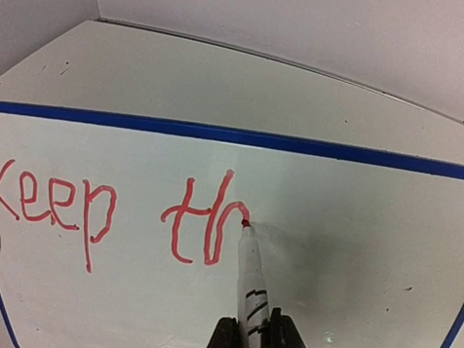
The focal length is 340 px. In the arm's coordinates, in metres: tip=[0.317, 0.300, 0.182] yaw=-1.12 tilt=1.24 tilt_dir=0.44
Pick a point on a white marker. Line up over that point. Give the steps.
White marker: at (251, 279)
Spot straight below the gripper: (261, 331)
Offset right in the image ~ -0.002 m
Offset up in the image ~ 0.020 m
Image right, in the arm's axes = (cos(yaw), sin(yaw)) = (cos(-1.12), sin(-1.12)) = (0.436, -0.900)
Image up, in the arm's axes = (-sin(yaw), cos(yaw)) = (0.900, 0.436)
Move = offset right * image right + offset up * image up = -0.002 * (0.436, -0.900) + 0.020 * (0.900, 0.436) = (0.017, 0.011) m
New position = tip + move = (0.317, 0.300) + (0.017, 0.011) = (0.334, 0.311) m
Distance to move = sqrt(0.017**2 + 0.011**2) = 0.02025 m
Already lined up (within 0.02 m)? 0.02025 >= 0.02, so no
